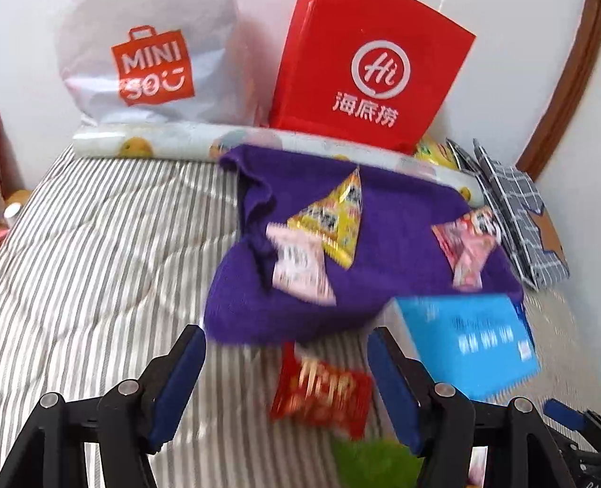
The point at x=422, y=412 closer than 4.6 centimeters to the lens? No
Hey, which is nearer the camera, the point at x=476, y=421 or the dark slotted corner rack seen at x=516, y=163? Not visible
what's the real distance the point at x=162, y=44 to the point at x=272, y=229 23.1 centimeters
Find the distance between the purple cloth seen at x=399, y=227 and the camera. 34.0 centimeters
